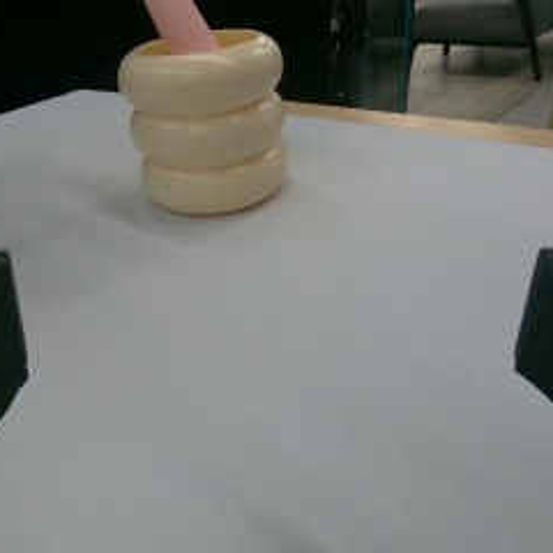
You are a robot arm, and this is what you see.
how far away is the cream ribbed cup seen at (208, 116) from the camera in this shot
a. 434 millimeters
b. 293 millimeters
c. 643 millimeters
b
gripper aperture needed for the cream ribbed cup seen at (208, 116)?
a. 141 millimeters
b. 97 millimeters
b
